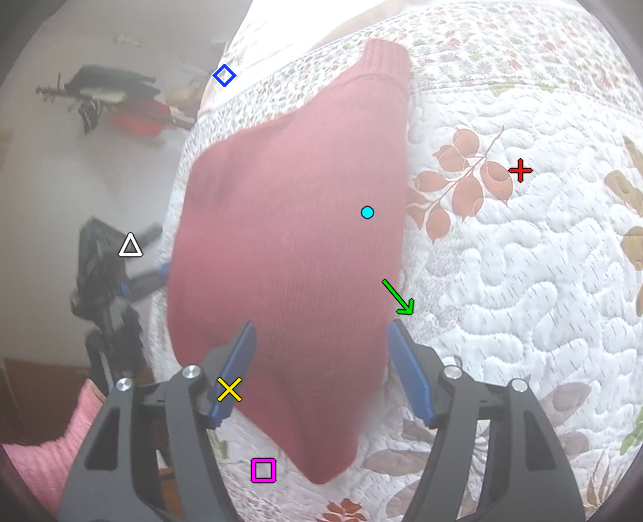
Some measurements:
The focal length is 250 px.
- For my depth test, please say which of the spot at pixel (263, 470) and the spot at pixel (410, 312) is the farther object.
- the spot at pixel (263, 470)
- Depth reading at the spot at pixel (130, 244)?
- 278 mm
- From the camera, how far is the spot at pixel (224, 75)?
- 520 mm
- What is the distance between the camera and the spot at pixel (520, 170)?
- 112 mm
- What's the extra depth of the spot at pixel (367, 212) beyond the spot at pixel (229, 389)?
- 57 mm
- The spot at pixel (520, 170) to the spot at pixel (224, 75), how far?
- 756 mm
